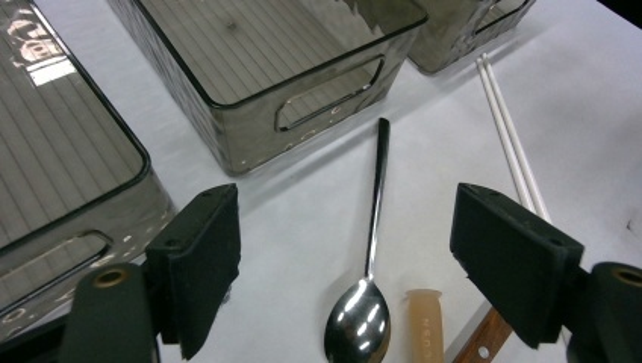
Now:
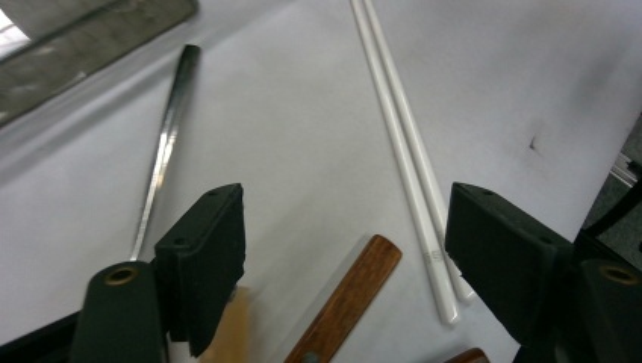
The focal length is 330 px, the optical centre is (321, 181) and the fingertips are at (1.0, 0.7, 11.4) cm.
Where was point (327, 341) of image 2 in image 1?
[493, 342]
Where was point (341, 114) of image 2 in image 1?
[486, 182]
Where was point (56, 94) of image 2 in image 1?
[301, 142]
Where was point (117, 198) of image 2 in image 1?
[342, 219]
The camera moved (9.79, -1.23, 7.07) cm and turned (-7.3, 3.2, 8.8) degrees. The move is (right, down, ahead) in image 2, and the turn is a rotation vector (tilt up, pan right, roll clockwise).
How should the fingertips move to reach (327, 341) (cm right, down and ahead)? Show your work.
In image 1: (493, 342)
Lens distortion: small
With the camera's turn undone = (493, 342) rotated by (7.3, -3.2, -8.8) degrees = (481, 265)
Shift in x = 481 − 327 = 154 px
Pixels from centre = 481 − 321 = 160 px
Depth = (focal length × move right − pixels from centre × move ahead) / shift = (330 × 9.79 − 160 × 7.07) / 154 = (3230.7 − 1131.2) / 154 = 2099.5 / 154 = 13.6 cm
Right of the camera = (x − centre x) × depth / focal length = (327 − 321) × 13.6 / 330 = 0.2 cm
Down from the camera = (y − centre y) × depth / focal length = (341 − 181) × 13.6 / 330 = 6.6 cm
From the fingertips = (right, down, depth) − fingertips = (0.2, 6.6, 13.6) − (1.0, 0.7, 11.4) = (-0.8, 5.9, 2.2) cm
Would closing now pinch that exact spot? no
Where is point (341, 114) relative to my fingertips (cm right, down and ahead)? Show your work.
In image 1: (486, 182)
Lens distortion: small
With the camera's turn undone = (486, 182) rotated by (7.3, -3.2, -8.8) degrees = (461, 117)
Shift in x = 461 − 341 = 120 px
Pixels from centre = 461 − 321 = 140 px
Depth = (focal length × move right − pixels from centre × move ahead) / shift = (330 × 9.79 − 140 × 7.07) / 120 = (3230.7 − 989.8) / 120 = 2240.9 / 120 = 18.7 cm
Right of the camera = (x − centre x) × depth / focal length = (341 − 321) × 18.7 / 330 = 1.1 cm
Down from the camera = (y − centre y) × depth / focal length = (114 − 181) × 18.7 / 330 = -3.8 cm
From the fingertips = (right, down, depth) − fingertips = (1.1, -3.8, 18.7) − (1.0, 0.7, 11.4) = (0.1, -4.5, 7.3) cm
Would closing now pinch that exact spot? no
